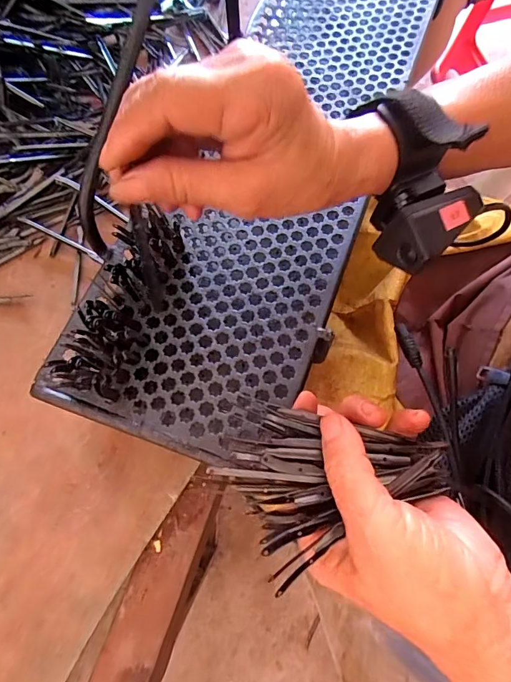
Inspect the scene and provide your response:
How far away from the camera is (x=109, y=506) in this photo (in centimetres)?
31.6

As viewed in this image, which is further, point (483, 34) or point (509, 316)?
point (483, 34)

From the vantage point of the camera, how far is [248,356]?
0.244 meters

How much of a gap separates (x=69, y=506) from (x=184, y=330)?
162 millimetres

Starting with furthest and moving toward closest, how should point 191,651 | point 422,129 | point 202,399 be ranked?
point 191,651
point 202,399
point 422,129

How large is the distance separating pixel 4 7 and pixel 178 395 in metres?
0.479

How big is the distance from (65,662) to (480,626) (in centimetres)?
25.6

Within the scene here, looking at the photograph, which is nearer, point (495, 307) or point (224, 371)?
point (224, 371)

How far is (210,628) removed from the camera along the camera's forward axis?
2.611ft

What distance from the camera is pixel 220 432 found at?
0.232m

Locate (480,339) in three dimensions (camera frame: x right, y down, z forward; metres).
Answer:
(0.184, -0.002, 0.322)

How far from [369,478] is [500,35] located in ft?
4.462

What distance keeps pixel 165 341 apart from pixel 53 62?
328 millimetres

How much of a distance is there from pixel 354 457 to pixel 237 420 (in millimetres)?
70

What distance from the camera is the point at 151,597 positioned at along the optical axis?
1.013ft

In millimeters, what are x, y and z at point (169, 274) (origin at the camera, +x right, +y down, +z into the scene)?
(-54, -44, 265)

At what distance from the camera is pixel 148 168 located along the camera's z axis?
162 millimetres

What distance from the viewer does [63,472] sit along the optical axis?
323 millimetres

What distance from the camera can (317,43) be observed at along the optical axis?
312 millimetres

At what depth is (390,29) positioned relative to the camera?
31.2cm

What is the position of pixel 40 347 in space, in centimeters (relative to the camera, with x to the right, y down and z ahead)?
(-16.9, 0.2, 34.5)

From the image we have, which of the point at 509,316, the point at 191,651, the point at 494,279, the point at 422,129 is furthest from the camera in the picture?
the point at 191,651

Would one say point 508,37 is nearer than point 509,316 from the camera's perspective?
No
